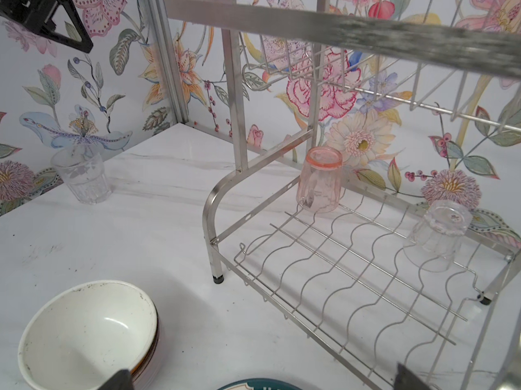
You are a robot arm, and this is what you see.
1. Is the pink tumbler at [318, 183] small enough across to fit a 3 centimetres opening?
no
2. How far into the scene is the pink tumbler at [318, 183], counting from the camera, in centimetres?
approximately 41.6 centimetres
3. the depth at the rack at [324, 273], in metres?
approximately 0.430 metres
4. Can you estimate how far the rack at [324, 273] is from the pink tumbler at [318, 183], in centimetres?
approximately 13.2 centimetres
